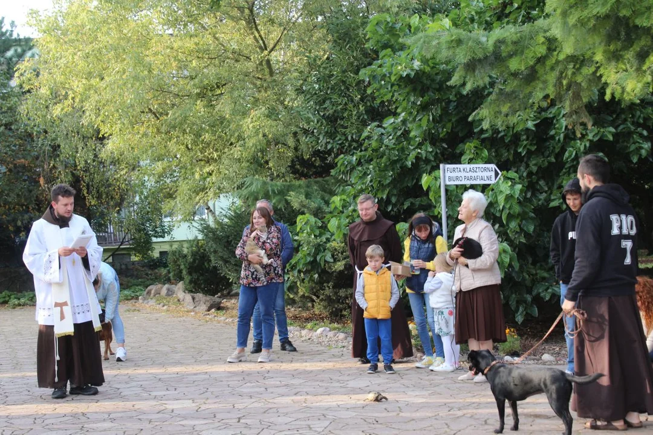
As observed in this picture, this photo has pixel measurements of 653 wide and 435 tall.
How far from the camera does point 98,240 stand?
25.8 metres

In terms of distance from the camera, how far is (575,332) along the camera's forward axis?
536cm

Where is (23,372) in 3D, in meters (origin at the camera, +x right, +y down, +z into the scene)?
(-3.76, 1.92, 8.95)

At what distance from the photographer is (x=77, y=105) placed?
2105 centimetres

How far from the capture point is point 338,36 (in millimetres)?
13562

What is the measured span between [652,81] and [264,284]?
5.34m

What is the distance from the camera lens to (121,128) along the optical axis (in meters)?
19.2

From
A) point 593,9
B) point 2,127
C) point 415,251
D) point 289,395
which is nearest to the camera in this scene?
point 593,9

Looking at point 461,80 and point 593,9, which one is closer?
point 593,9

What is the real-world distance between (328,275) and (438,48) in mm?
6124

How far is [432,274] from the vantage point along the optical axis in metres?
8.00

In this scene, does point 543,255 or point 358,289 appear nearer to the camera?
point 358,289

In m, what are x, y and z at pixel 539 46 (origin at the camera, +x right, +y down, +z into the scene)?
(1.64, -1.32, 5.57)

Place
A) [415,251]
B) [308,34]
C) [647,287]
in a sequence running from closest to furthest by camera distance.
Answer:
[647,287]
[415,251]
[308,34]

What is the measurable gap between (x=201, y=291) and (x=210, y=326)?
5.06 m

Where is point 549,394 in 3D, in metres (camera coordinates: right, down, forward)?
(1.55, 1.23, 5.02)

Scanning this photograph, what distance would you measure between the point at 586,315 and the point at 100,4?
56.9 ft

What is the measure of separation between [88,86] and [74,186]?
4733 millimetres

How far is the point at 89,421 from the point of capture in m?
6.19

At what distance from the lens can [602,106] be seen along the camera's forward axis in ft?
30.8

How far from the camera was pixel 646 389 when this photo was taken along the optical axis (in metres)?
5.11

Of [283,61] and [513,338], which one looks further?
[283,61]

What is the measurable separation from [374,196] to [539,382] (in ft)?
20.4
